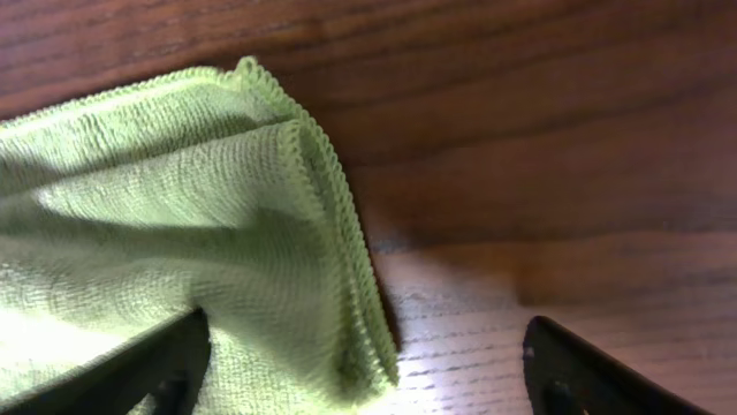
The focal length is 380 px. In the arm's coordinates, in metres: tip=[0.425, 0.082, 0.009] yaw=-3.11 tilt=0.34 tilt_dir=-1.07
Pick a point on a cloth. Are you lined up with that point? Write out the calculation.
Cloth: at (177, 209)
Where the gripper would land: (370, 326)
Offset right in the picture ≈ -0.055 m
Offset up in the picture ≈ 0.032 m
Picture right, in the arm's axes = (cos(yaw), sin(yaw)) = (cos(-3.11), sin(-3.11)) = (-1.000, -0.032)
Picture up, in the arm's axes = (-sin(yaw), cos(yaw)) = (0.032, -1.000)
Move = offset right × picture right + offset up × picture up = -0.055 × (-1.000, -0.032) + 0.032 × (0.032, -1.000) = (0.056, -0.030) m
Goal = tip + move = (0.425, 0.082) + (0.056, -0.030) = (0.481, 0.052) m
Distance to move = √(0.056² + (-0.030)²) = 0.064 m
Lined up (within 0.02 m)? 0.064 ≥ 0.02, so no
